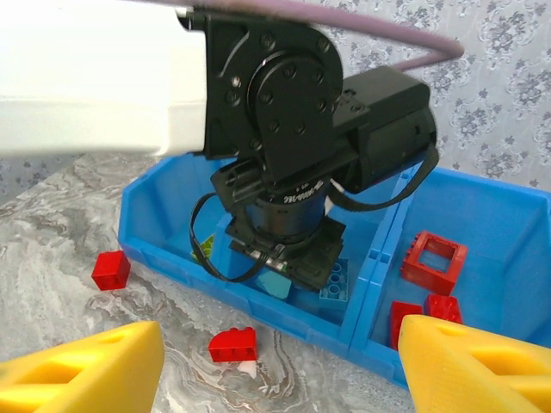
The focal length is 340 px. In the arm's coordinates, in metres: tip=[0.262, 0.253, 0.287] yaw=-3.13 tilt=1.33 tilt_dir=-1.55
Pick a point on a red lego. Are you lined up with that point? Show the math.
Red lego: pixel (233, 345)
Where the gripper would land if lowered vertically: below the image
Offset right in the image ~ -0.060 m
Offset up in the image ~ 0.123 m
Image right, in the arm's axes = (cos(yaw), sin(yaw)) = (cos(-3.13), sin(-3.13)) = (-1.000, -0.012)
Image up, in the arm's axes = (-sin(yaw), cos(yaw)) = (0.012, -1.000)
Move = offset right * image right + offset up * image up = -0.060 * (-1.000, -0.012) + 0.123 * (0.012, -1.000) = (0.061, -0.122) m
Target = tip + move = (0.262, 0.253) + (0.061, -0.122) = (0.323, 0.131) m
Length of the move = sqrt(0.061**2 + (-0.122)**2) = 0.136 m
Lined up (within 0.02 m)? 0.136 >= 0.02, so no
